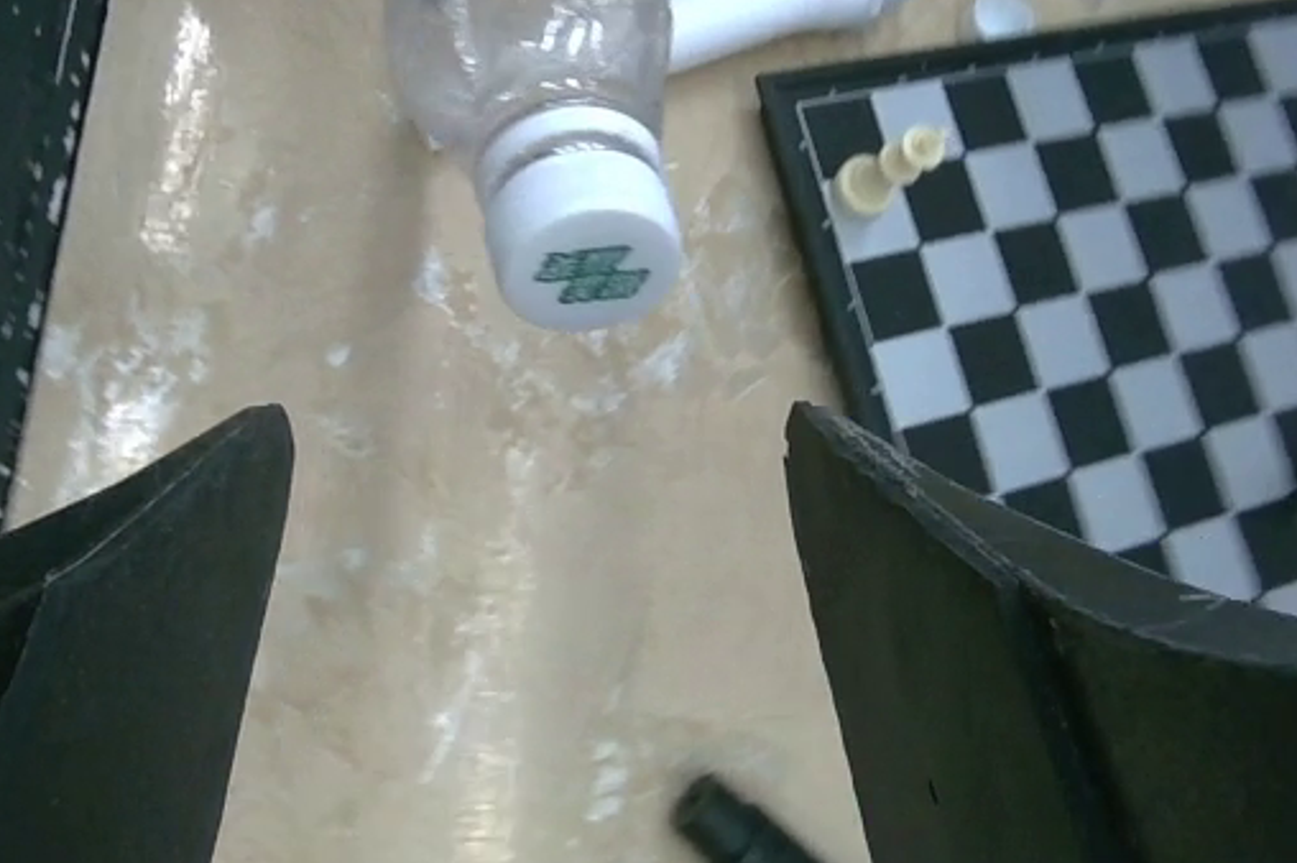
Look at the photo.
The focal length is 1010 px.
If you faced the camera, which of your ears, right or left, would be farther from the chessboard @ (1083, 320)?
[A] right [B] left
A
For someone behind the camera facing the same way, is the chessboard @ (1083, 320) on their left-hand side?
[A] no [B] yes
A
